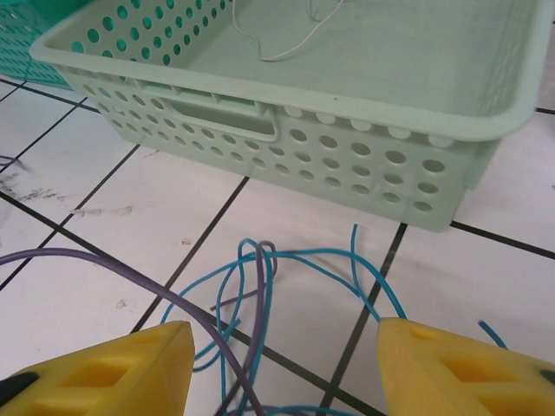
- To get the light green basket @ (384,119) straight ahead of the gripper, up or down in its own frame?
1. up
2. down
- 1.
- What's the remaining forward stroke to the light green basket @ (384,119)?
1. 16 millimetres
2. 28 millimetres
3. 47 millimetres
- 3.
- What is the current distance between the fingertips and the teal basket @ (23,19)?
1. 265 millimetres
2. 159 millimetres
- 1.
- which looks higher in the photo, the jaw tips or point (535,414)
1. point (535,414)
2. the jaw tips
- 2.
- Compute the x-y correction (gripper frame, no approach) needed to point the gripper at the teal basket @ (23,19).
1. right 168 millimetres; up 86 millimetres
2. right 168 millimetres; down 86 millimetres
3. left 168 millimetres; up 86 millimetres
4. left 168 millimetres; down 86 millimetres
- 3.
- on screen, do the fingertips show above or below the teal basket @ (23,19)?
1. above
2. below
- 2.
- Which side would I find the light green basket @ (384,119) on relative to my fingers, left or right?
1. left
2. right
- 2.
